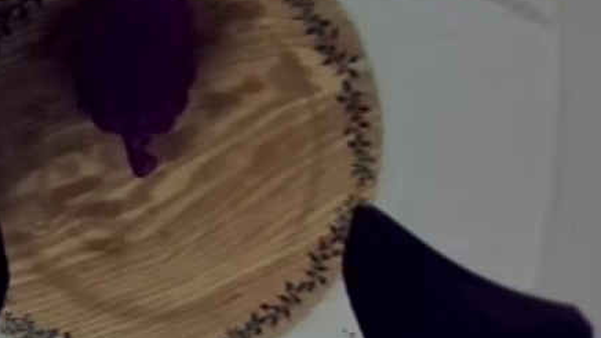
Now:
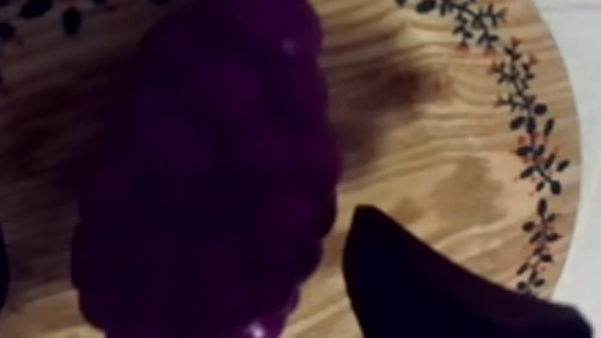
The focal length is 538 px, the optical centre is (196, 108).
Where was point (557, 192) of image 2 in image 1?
[355, 76]
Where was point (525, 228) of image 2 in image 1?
[339, 99]
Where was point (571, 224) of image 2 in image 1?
[375, 101]
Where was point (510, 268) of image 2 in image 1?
[338, 129]
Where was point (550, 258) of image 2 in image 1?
[367, 125]
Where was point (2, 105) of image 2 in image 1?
[41, 15]
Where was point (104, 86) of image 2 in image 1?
[88, 7]
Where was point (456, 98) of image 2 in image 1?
[267, 16]
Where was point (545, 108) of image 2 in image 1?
[328, 22]
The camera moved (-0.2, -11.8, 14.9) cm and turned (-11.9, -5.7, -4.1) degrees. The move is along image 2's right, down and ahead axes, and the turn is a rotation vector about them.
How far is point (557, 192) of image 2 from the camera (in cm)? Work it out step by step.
In image 1: (355, 76)
Lens distortion: too large to triangulate
Estimated depth ≈ 18.1 cm
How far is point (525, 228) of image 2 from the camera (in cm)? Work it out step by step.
In image 1: (339, 99)
Lens distortion: too large to triangulate
Estimated depth ≈ 18.6 cm
